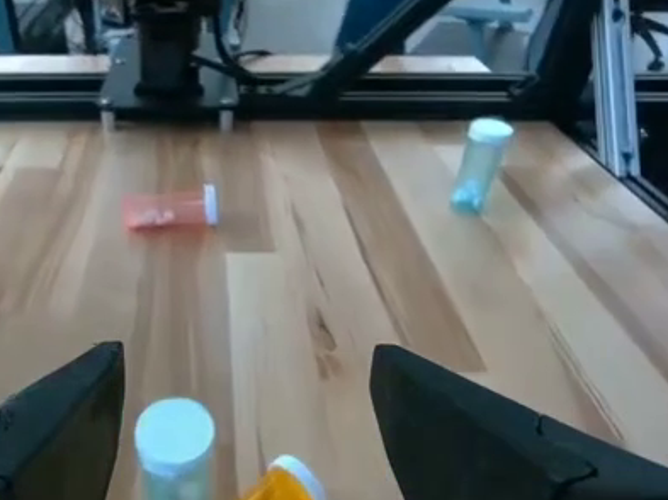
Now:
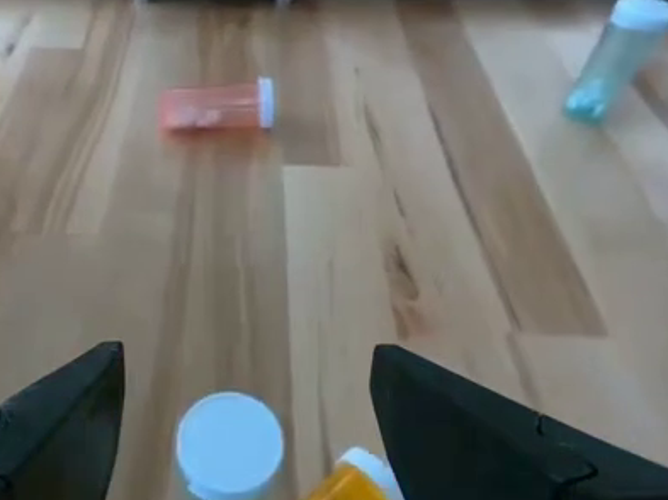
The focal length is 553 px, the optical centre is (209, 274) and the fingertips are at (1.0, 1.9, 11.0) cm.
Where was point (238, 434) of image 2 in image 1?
[192, 432]
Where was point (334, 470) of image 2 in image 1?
[266, 474]
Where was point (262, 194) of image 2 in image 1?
[209, 275]
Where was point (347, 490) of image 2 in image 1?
[274, 487]
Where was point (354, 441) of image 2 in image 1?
[283, 452]
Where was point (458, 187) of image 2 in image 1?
[367, 265]
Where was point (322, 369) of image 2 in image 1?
[258, 405]
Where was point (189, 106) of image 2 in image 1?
[149, 208]
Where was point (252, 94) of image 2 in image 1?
[200, 198]
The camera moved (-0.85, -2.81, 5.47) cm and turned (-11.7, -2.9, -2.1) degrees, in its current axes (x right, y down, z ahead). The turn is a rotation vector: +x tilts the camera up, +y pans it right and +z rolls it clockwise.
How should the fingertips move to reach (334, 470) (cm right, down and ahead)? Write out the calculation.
In image 1: (266, 474)
Lens distortion: small
With the camera's turn undone = (266, 474) rotated by (11.7, 2.9, 2.1) degrees = (286, 357)
Shift in y = 357 - 470 = -113 px
Pixels from centre = 357 - 274 = 83 px
Depth = (focal length * move down - pixels from centre * move ahead) / shift = (553 * (-2.81) - 83 * 5.47) / (-113) = (-1553.93 - 454.01) / (-113) = -2007.94 / (-113) = 17.8 cm
Right of the camera = (x - centre x) * depth / focal length = (334 - 209) * 17.8 / 553 = 4.0 cm
Down from the camera = (y - centre y) * depth / focal length = (470 - 274) * 17.8 / 553 = 6.3 cm
From the fingertips = (right, down, depth) - fingertips = (4.0, 6.3, 17.8) - (1.0, 1.9, 11.0) = (3.0, 4.4, 6.8) cm
Between the fingers? no
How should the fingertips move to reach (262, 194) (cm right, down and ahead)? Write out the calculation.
In image 1: (209, 275)
Lens distortion: small
With the camera's turn undone = (209, 275) rotated by (11.7, 2.9, 2.1) degrees = (239, 161)
Shift in y = 161 - 194 = -33 px
Pixels from centre = 161 - 274 = -113 px
Depth = (focal length * move down - pixels from centre * move ahead) / shift = (553 * (-2.81) - (-113) * 5.47) / (-33) = (-1553.93 - (-618.11)) / (-33) = -935.82 / (-33) = 28.4 cm
Right of the camera = (x - centre x) * depth / focal length = (262 - 209) * 28.4 / 553 = 2.7 cm
Down from the camera = (y - centre y) * depth / focal length = (194 - 274) * 28.4 / 553 = -4.1 cm
From the fingertips = (right, down, depth) - fingertips = (2.7, -4.1, 28.4) - (1.0, 1.9, 11.0) = (1.7, -6.0, 17.4) cm
Between the fingers? no
